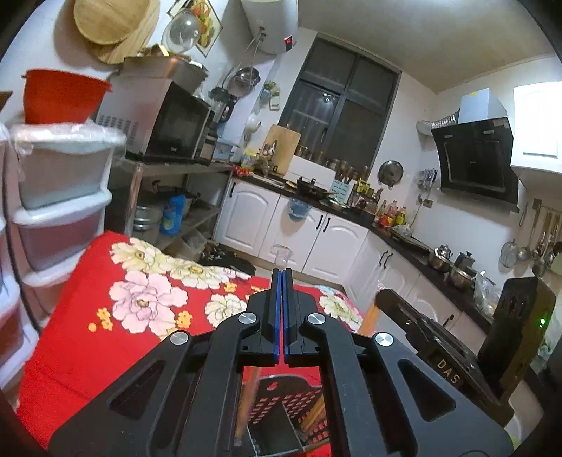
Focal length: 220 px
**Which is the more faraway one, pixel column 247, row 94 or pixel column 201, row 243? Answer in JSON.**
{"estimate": "pixel column 247, row 94"}

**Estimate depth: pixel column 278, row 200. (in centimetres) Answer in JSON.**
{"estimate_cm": 173}

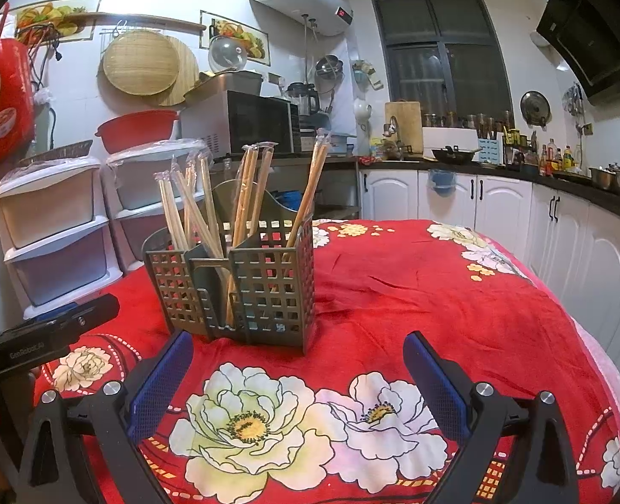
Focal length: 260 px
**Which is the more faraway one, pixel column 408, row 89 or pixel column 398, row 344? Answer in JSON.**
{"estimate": "pixel column 408, row 89"}

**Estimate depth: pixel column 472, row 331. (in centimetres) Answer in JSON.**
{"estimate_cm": 22}

